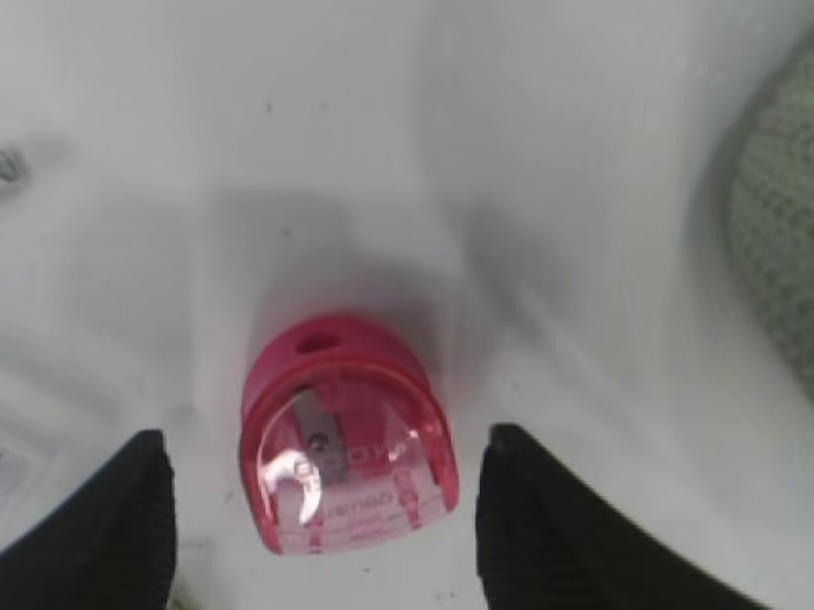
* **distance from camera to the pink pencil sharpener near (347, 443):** 124 mm
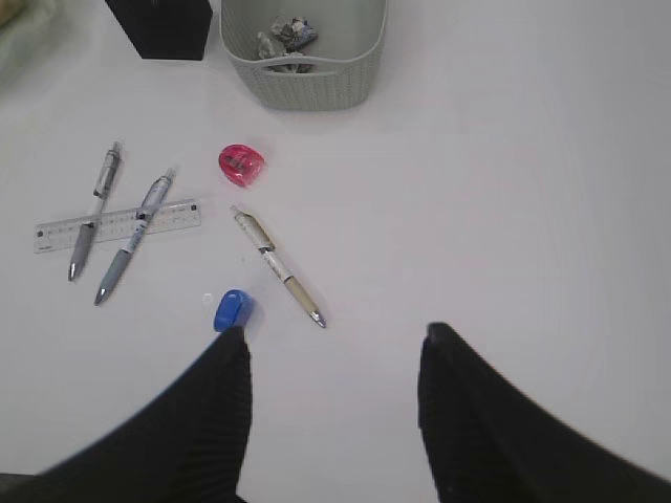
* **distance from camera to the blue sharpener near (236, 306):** 434 mm
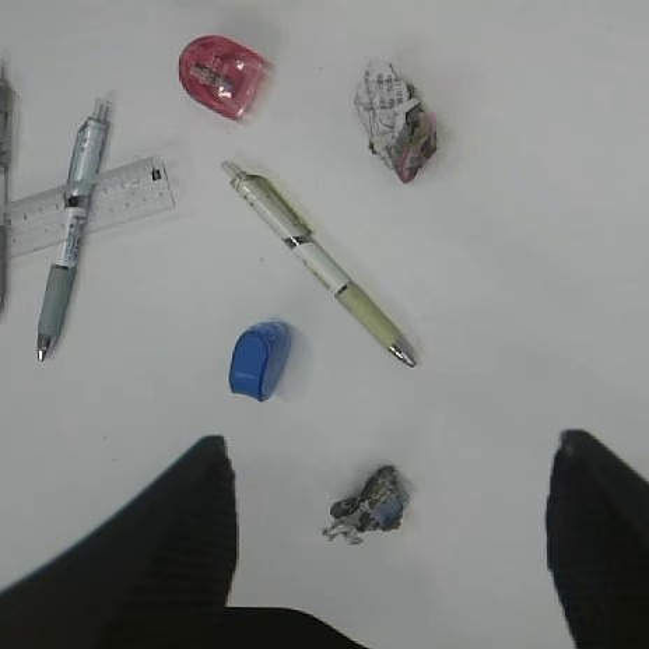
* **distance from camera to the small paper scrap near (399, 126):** 350 mm
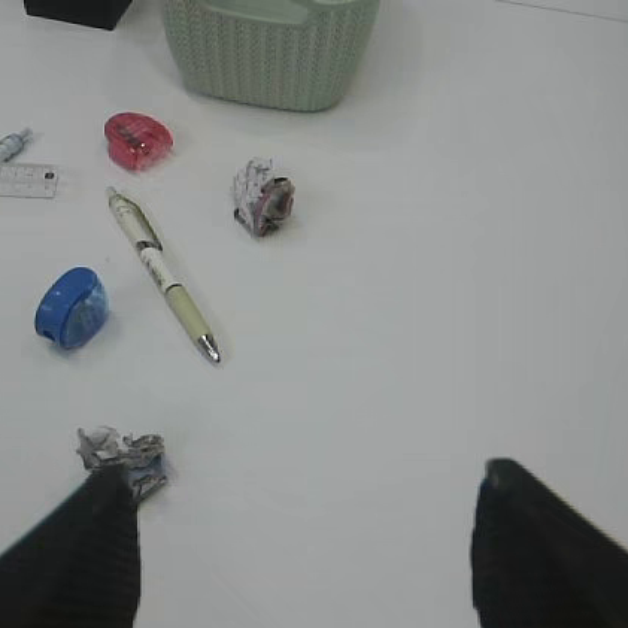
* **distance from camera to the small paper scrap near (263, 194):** 439 mm
